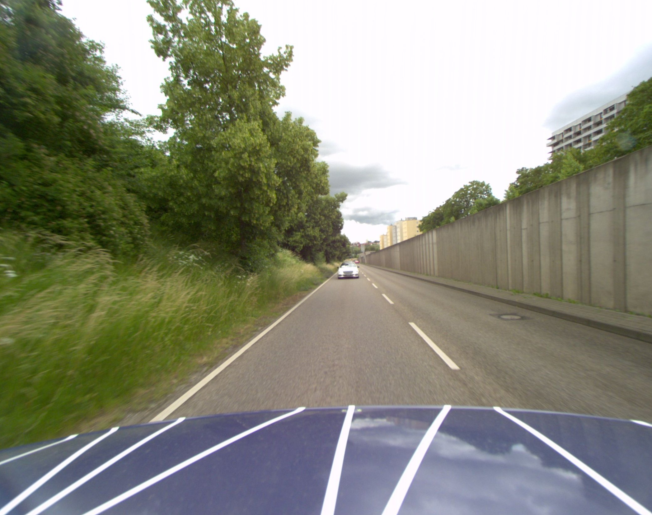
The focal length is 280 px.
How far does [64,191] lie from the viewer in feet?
20.7

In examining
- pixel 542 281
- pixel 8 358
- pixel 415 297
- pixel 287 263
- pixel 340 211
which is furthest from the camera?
pixel 340 211

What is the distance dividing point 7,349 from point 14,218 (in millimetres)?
4581

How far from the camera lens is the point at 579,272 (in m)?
6.59

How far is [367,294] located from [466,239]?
5722 millimetres

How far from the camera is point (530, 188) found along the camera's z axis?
45782 millimetres

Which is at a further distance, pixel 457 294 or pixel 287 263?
pixel 287 263

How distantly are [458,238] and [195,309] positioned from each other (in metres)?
13.1

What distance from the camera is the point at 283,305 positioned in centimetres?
1115

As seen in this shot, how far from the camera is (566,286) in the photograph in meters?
7.05

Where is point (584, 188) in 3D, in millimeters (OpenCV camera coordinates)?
(6310, -1688, 6356)

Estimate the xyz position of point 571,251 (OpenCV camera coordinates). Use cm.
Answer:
(648, -16, 685)

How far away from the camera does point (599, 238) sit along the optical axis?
5984 millimetres

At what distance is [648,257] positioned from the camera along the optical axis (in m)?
4.95

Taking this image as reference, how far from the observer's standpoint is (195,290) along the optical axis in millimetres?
7598

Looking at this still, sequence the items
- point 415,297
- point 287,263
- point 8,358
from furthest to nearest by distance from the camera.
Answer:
point 287,263 → point 415,297 → point 8,358

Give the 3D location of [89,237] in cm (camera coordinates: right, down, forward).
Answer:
(-518, -43, 685)

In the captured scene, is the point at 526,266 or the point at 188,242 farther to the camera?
the point at 188,242

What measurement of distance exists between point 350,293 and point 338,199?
1858cm

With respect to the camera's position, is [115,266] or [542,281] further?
[542,281]

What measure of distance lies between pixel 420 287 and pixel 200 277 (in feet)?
36.9

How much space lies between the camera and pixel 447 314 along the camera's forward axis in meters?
7.77

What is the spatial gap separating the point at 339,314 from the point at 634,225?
734 cm
